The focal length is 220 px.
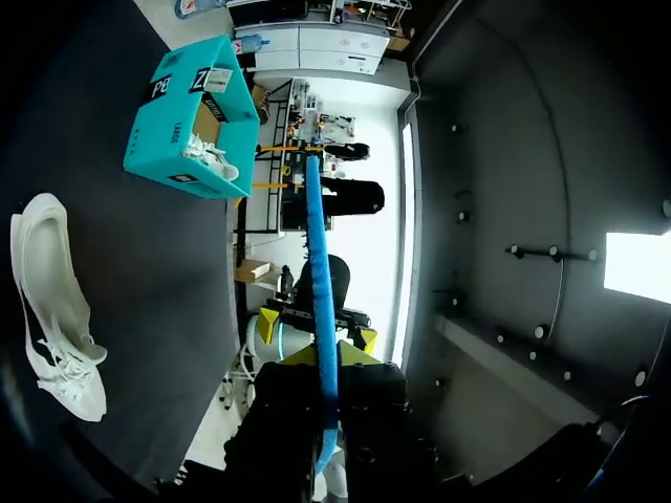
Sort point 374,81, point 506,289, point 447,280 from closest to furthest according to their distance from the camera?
point 506,289, point 374,81, point 447,280

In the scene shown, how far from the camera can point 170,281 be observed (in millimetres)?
434

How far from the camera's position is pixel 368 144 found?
3260mm

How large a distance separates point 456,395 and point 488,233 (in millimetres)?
2547

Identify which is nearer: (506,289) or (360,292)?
(506,289)

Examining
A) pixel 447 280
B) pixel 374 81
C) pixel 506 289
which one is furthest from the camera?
pixel 447 280

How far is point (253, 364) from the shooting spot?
324.3 centimetres

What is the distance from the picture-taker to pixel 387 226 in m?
3.401

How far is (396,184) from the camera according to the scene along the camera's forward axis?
132.99 inches

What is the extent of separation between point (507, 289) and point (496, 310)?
0.321m

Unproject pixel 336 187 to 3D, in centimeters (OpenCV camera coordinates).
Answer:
(2.4, -67.2, 205.7)

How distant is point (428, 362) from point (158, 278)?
3.978 m

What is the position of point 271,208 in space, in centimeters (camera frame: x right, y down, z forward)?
(-93.1, -72.9, 315.6)

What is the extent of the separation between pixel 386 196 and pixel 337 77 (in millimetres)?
2053

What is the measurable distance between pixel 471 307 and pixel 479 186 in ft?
5.723

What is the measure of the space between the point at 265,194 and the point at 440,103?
11.374 feet

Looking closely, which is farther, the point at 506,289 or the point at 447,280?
the point at 447,280

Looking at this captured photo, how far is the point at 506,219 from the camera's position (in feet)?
6.743

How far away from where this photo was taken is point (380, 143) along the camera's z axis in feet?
10.792

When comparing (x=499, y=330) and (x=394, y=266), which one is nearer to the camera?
(x=499, y=330)

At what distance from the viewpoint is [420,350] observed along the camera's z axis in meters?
3.275

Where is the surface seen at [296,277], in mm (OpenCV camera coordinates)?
(-564, 306, 3306)

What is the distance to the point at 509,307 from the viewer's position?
194.0 centimetres
